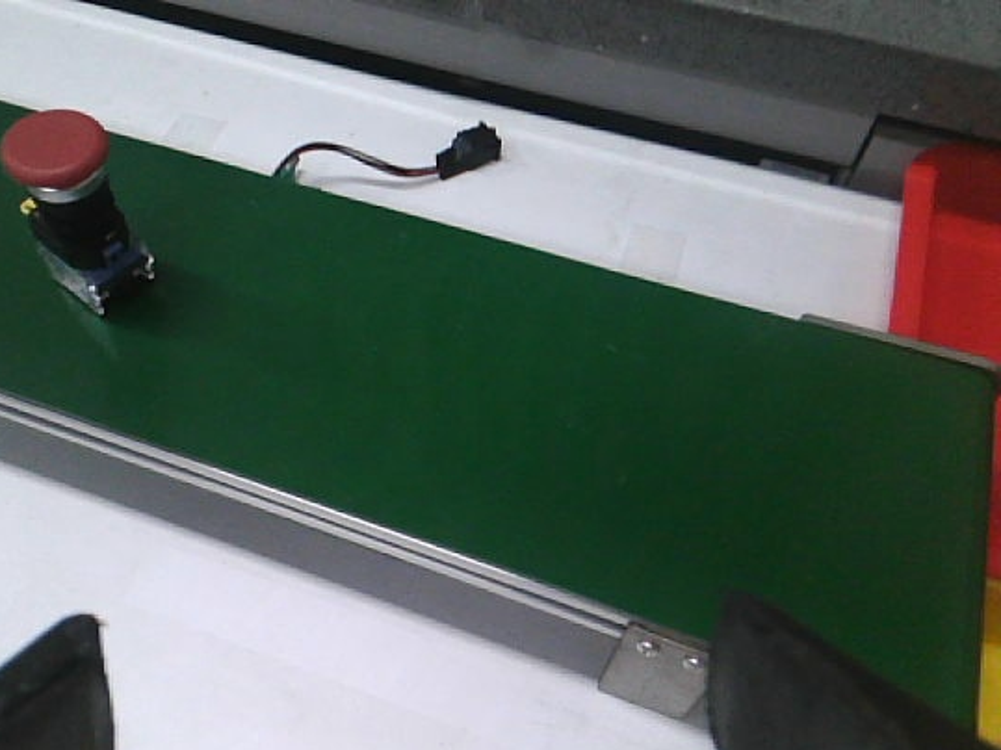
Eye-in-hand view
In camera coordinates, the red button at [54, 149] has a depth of 32.5 cm.
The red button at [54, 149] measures 3.7 cm across.
